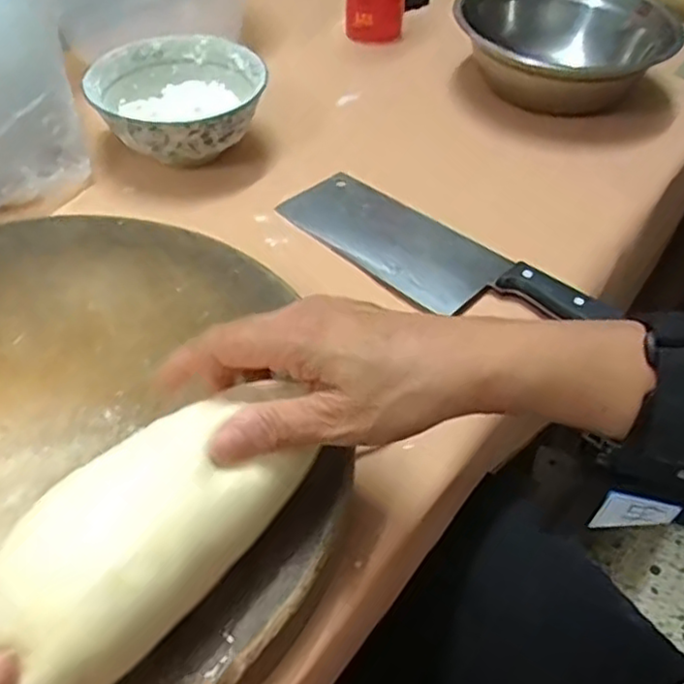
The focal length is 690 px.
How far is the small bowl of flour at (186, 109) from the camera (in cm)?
59.7
